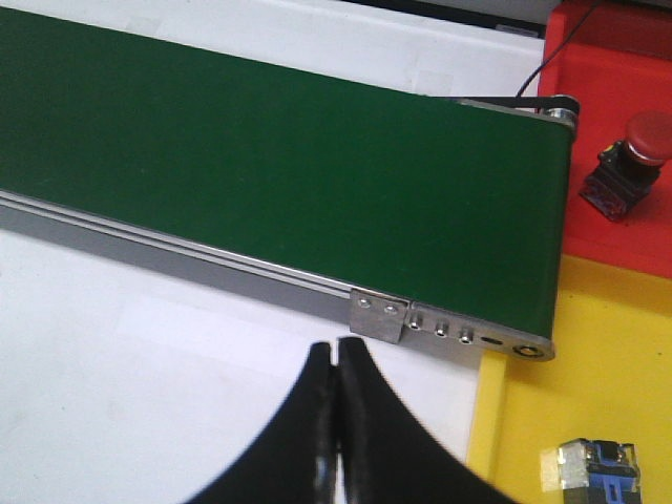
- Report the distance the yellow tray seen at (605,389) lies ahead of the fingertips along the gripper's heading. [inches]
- 6.7 inches.
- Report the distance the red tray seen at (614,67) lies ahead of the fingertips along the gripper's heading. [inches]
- 14.6 inches.
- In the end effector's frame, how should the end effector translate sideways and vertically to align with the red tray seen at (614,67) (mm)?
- 242 millimeters right and 54 millimeters up.
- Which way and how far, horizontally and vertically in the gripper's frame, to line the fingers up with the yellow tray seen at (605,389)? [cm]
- 16.8 centimeters right and 13.0 centimeters down.
